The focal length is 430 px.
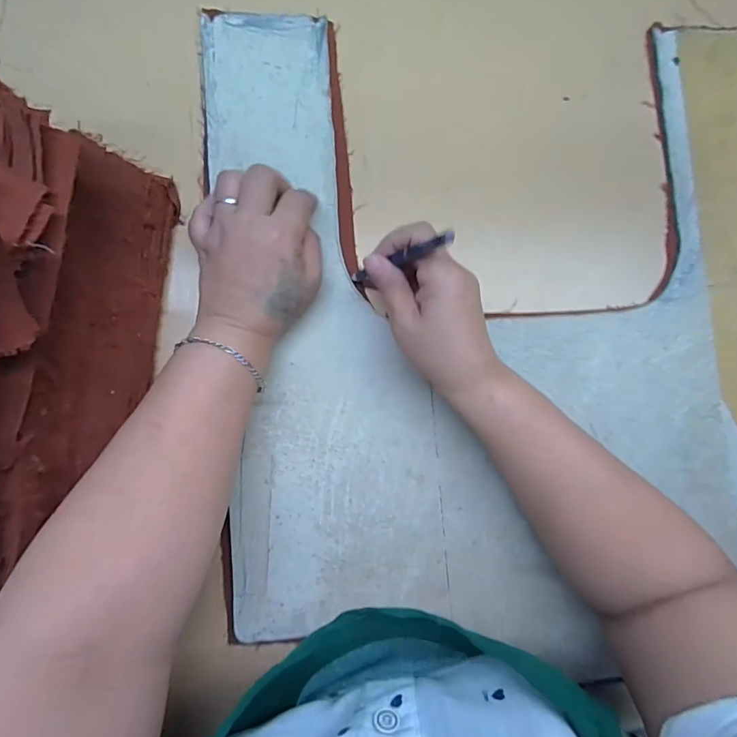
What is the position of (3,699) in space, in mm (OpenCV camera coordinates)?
(-134, 122, 163)

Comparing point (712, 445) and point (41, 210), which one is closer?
point (41, 210)

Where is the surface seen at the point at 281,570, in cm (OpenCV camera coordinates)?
(-6.0, 14.5, 30.4)

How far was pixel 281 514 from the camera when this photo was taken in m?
0.31

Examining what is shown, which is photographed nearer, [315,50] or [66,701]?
[66,701]

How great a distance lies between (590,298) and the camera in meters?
0.34

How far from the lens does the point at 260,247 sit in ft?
0.89

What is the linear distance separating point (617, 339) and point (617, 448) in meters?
0.09

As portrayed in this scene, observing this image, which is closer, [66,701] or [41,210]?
[66,701]

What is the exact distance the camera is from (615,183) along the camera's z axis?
345 millimetres

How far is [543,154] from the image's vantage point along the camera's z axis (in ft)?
1.14

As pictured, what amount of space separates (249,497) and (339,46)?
1.165 ft

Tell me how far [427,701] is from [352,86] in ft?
1.36

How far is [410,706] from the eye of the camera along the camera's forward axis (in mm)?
208

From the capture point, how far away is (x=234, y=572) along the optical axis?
0.985ft

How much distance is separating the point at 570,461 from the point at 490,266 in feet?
0.55

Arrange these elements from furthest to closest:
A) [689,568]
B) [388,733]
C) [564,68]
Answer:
[564,68] → [689,568] → [388,733]

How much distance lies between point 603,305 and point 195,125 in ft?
1.13

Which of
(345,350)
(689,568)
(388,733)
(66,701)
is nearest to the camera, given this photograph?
(66,701)

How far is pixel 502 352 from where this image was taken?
326 mm

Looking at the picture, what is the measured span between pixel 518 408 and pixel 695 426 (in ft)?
0.60

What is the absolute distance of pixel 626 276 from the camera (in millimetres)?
337

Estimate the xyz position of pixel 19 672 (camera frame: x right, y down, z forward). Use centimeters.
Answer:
(-13.2, 11.6, 16.8)
